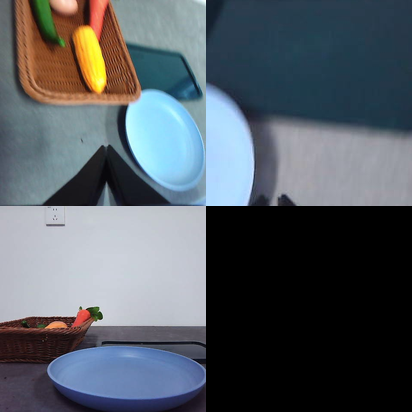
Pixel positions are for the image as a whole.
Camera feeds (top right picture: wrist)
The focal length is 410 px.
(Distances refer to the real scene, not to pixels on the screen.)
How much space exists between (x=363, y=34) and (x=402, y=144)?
11.3 centimetres

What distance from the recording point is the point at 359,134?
337 mm

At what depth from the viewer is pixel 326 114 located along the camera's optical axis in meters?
0.349

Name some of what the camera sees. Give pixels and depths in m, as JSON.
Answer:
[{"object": "flat black tray", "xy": [327, 52], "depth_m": 0.381}]

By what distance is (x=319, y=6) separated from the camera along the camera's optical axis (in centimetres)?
41.1

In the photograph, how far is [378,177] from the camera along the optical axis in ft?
1.038

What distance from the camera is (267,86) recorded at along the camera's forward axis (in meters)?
0.381

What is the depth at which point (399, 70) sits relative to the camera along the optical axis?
0.353 m

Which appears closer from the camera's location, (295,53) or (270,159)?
(270,159)

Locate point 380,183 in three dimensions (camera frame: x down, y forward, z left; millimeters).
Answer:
(61, 314, -54)

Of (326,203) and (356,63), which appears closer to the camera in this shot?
(326,203)

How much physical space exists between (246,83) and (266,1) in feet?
0.336

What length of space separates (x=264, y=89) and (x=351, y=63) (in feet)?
0.275

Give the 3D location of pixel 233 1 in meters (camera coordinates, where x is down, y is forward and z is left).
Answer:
(-0.114, 0.452, 0.084)

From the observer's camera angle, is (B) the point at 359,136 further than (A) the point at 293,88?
No

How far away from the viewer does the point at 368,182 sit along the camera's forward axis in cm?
31.7

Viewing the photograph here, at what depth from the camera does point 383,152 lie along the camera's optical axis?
0.325 metres

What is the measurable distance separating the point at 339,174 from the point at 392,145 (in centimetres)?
4.7
